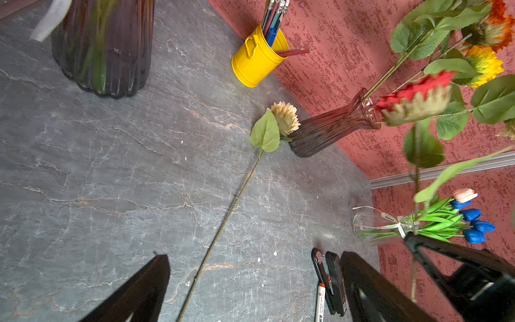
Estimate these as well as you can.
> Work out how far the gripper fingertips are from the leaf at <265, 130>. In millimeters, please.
356 mm.
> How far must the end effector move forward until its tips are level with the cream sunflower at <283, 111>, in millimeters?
396 mm.
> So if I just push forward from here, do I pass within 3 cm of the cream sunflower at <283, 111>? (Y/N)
N.
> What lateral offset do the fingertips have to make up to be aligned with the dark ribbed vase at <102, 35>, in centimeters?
Left: 15.7 cm.
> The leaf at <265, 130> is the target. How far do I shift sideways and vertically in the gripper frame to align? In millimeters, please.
Right: 25 mm / down: 48 mm.
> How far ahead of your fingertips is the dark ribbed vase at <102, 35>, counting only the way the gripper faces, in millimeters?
159 mm.
